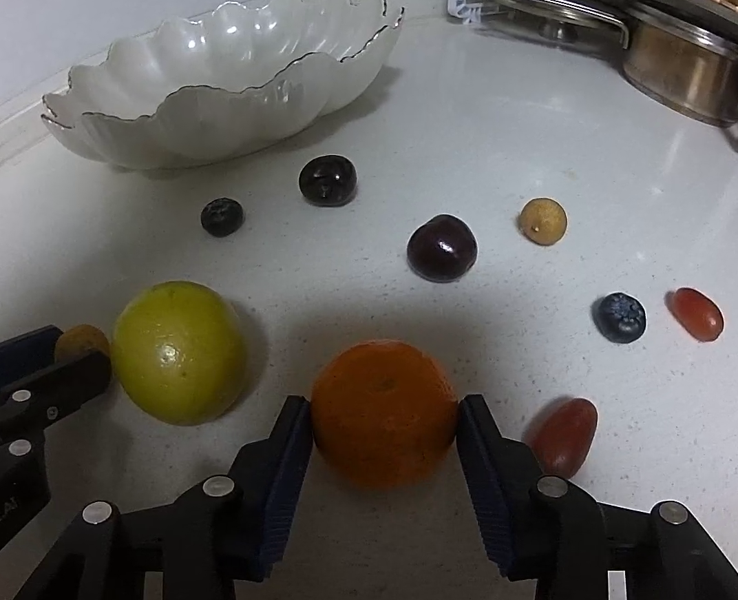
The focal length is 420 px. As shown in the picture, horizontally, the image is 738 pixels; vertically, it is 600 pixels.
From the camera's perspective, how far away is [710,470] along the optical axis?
0.370ft

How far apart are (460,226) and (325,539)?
12.8cm

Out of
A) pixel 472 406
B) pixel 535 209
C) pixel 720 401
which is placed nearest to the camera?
pixel 472 406

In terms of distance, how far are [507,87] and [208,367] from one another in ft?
1.078

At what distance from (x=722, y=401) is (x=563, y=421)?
8.7 cm

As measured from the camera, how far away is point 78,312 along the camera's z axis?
181 millimetres

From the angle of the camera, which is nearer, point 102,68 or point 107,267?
point 107,267

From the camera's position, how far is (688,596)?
4.0cm

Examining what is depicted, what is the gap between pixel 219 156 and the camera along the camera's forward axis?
23.4 cm

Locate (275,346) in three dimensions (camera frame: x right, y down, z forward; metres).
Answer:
(-0.037, 0.018, 0.164)

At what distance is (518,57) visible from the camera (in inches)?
14.80

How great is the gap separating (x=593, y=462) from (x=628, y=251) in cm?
11.6

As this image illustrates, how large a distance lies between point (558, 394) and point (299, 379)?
9.6 cm

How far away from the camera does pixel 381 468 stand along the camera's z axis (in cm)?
10.6

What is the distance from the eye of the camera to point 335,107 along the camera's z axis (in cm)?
25.0

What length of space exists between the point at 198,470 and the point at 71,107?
29.7cm

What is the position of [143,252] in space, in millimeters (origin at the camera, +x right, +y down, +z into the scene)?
(-122, -25, 206)

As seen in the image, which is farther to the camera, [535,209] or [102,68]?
[102,68]

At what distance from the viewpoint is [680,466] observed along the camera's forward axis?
0.384ft

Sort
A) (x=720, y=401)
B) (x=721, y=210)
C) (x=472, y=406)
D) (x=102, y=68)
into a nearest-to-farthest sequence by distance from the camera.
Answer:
(x=472, y=406)
(x=720, y=401)
(x=721, y=210)
(x=102, y=68)

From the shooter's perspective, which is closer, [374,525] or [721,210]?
[374,525]

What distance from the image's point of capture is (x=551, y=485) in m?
0.074

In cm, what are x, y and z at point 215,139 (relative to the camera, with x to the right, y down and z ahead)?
(-8.5, -8.7, 21.1)
